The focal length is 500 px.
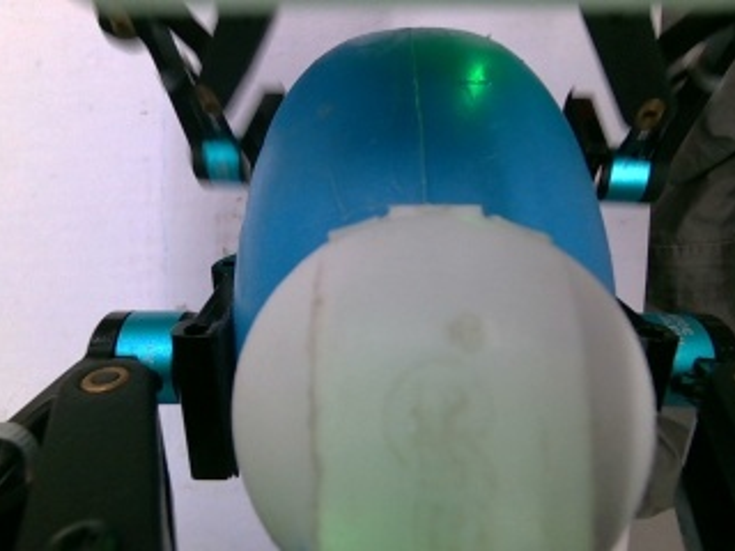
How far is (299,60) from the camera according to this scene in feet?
1.002

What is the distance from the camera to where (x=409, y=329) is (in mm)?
57

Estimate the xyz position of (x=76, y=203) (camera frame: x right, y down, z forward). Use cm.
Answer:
(-18.6, -4.6, 31.3)

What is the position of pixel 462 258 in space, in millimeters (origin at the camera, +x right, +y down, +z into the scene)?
(12, -2, 63)

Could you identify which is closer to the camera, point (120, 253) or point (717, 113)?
point (120, 253)

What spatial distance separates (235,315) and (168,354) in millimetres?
13

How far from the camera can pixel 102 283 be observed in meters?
0.316

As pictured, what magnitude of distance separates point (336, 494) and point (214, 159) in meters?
0.112

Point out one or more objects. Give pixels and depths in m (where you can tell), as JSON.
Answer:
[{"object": "cap", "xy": [444, 389], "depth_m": 0.055}, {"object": "blue shoulder", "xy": [421, 148]}]

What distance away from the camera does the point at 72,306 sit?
1.040 feet

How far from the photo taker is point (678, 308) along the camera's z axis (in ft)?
1.240

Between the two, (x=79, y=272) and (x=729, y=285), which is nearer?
(x=79, y=272)

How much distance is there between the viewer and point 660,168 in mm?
125

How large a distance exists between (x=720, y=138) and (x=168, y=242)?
14.85 inches

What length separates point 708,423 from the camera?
0.071 meters

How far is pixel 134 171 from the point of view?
1.020 feet

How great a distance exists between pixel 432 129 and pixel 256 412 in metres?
0.051

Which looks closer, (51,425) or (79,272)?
(51,425)
